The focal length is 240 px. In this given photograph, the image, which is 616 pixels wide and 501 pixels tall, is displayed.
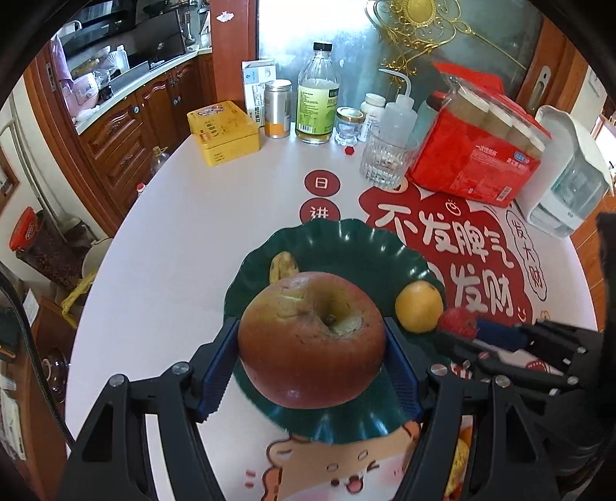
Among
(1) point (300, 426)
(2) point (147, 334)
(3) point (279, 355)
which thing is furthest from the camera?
(2) point (147, 334)

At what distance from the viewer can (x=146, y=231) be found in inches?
11.22

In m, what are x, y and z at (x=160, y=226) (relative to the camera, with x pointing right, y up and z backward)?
(-0.210, 0.051, -0.291)

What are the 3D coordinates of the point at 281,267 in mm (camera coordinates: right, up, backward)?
(-25, -6, -233)

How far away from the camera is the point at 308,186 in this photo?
1.141 ft

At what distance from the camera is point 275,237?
0.851ft

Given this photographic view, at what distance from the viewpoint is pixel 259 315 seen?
0.093m

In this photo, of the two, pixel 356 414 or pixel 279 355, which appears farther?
pixel 356 414

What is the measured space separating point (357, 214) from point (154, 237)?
0.289m

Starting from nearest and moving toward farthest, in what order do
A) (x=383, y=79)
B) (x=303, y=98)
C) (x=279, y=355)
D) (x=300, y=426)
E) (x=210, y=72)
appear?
(x=279, y=355)
(x=300, y=426)
(x=303, y=98)
(x=383, y=79)
(x=210, y=72)

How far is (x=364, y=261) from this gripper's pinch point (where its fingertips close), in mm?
161

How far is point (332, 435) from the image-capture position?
0.538 ft

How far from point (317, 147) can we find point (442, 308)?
1.136 ft

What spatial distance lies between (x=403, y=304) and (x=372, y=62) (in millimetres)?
467

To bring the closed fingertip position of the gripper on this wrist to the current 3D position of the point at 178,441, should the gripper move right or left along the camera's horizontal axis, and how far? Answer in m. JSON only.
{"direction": "left", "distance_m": 0.034}

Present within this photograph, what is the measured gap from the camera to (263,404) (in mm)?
175

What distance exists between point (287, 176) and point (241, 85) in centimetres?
26.3

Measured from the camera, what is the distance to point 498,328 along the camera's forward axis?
127mm

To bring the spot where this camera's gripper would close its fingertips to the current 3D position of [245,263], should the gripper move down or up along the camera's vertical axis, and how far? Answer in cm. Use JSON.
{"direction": "up", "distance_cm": 3.2}

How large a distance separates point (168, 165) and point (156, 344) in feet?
1.063

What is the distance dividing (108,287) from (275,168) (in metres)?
0.314

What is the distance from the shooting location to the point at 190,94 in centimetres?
129.2

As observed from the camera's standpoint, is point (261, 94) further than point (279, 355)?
Yes

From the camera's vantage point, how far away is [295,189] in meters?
0.343

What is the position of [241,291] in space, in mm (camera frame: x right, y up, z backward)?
(-65, -30, -226)

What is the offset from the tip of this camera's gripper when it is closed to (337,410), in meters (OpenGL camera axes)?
(0.028, -0.103, -0.056)

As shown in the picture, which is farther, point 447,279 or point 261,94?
point 261,94
